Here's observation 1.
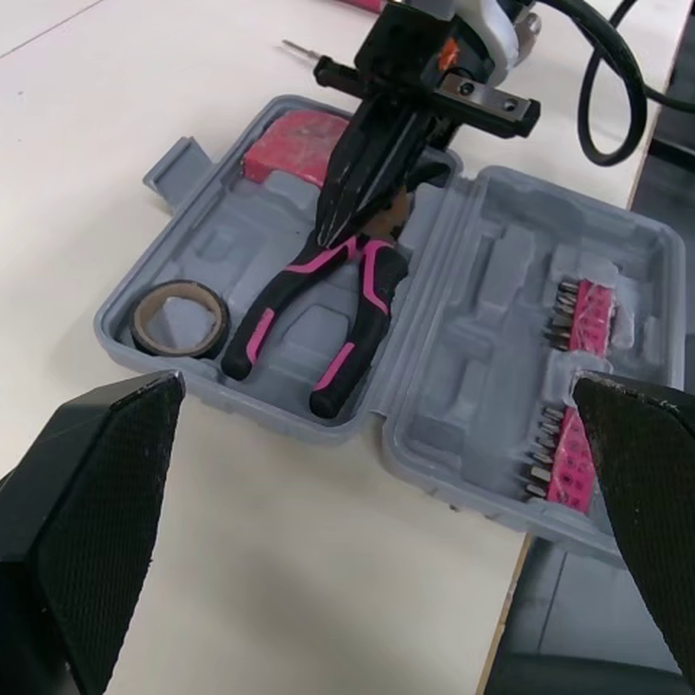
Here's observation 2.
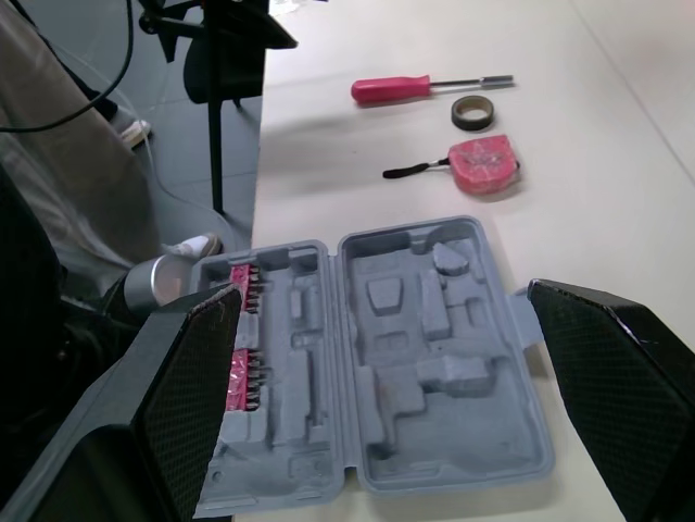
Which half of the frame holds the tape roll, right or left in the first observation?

left

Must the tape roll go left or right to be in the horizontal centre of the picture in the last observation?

left

